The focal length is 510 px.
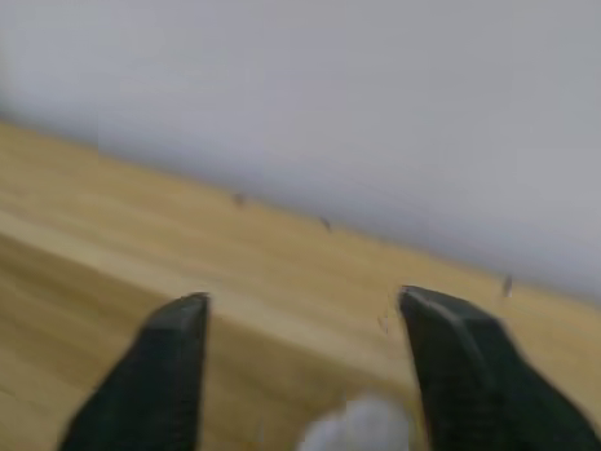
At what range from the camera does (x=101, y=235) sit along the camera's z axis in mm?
172

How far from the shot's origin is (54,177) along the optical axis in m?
0.19

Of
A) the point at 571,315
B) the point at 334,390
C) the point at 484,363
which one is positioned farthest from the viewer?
the point at 571,315

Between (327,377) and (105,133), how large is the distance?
15.0 cm

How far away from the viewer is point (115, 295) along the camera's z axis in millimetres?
154

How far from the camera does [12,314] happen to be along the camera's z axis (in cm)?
14.3

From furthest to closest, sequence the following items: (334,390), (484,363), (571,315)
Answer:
(571,315), (334,390), (484,363)

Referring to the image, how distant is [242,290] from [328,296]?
28 millimetres

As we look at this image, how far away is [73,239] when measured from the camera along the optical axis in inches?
6.66

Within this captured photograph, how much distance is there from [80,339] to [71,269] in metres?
0.03

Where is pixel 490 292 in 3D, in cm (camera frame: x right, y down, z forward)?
(6.5, 2.3, 17.6)

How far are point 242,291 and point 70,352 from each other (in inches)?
2.16

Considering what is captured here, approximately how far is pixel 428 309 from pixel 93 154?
0.550 feet

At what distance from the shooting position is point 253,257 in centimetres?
17.4

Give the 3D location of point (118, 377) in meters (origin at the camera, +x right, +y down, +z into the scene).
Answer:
(-0.025, 0.021, 0.067)

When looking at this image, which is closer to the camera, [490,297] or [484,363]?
[484,363]

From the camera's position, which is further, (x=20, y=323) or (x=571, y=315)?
(x=571, y=315)

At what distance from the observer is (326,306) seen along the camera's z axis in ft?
0.53

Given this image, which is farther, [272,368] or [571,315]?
[571,315]

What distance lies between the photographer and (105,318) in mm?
147

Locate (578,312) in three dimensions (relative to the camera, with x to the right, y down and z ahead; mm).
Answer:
(95, 30, 176)

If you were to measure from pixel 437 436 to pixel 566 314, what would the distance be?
11.3cm

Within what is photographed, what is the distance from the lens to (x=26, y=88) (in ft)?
0.72
